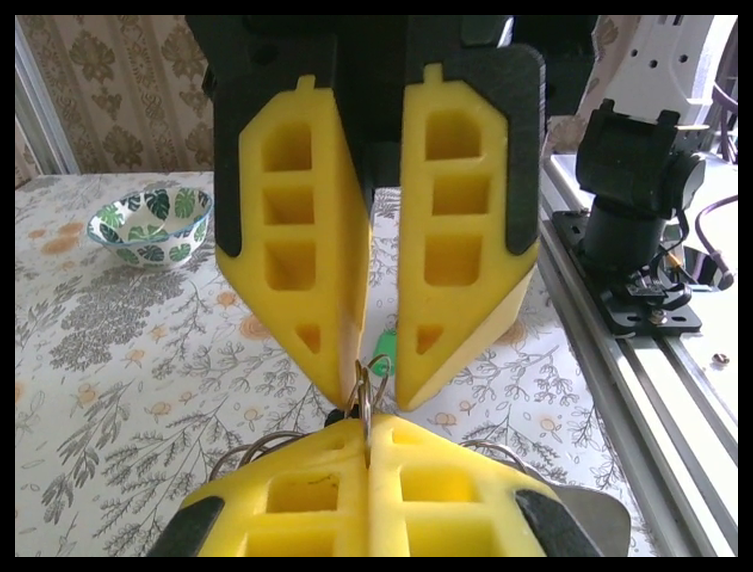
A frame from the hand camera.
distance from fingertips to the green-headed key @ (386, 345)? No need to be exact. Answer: Close to 11 in.
